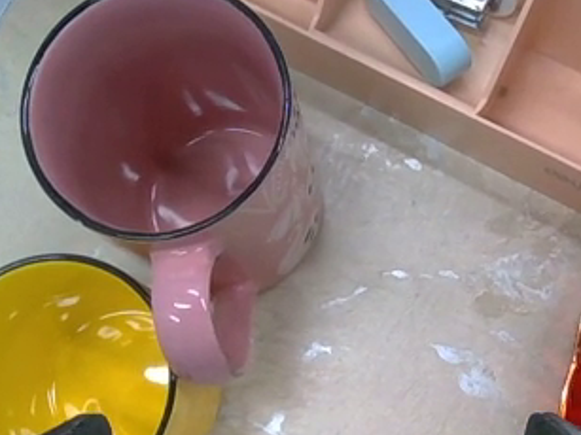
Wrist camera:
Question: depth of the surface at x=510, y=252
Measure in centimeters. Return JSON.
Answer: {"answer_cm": 33.1}

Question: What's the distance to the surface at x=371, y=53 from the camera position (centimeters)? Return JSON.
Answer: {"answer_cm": 33.6}

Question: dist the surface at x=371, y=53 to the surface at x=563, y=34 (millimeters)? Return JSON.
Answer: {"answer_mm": 85}

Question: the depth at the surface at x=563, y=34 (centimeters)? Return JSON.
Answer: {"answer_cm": 32.8}

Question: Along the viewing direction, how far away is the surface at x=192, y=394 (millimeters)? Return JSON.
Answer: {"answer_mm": 261}

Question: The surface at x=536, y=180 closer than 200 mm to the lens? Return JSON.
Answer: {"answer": false}

